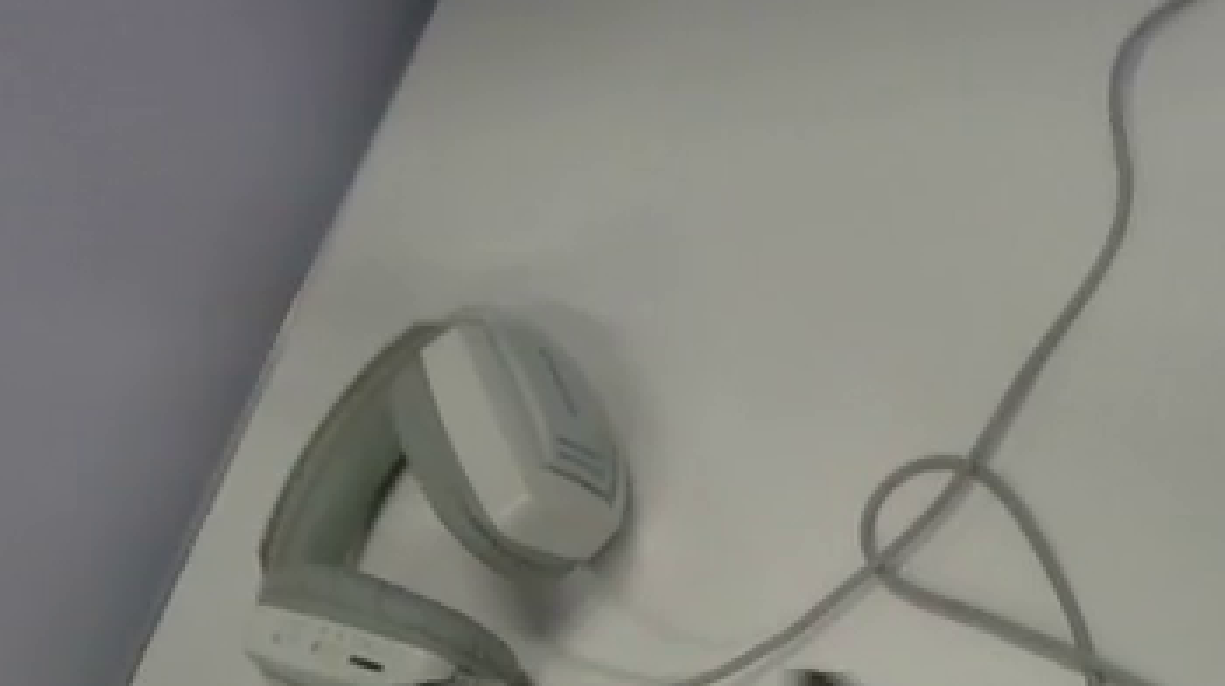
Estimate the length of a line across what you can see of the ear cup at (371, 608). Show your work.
Real size ≈ 10.0 cm
Endpoints: (274, 574), (515, 658)
Apparent size = sqrt((515 - 274)^2 + (658 - 574)^2) = 255 px
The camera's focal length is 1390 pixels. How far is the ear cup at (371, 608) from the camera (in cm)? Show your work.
Distance = focal length * real size / apparent size = 1390 * 10.0 / 255 = 54.5 cm
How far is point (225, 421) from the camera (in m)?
0.865
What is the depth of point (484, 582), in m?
0.604
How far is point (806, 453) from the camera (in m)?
0.516
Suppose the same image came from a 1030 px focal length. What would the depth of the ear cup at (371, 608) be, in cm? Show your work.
Distance = focal length * real size / apparent size = 1030 * 10.0 / 255 = 40.4 cm
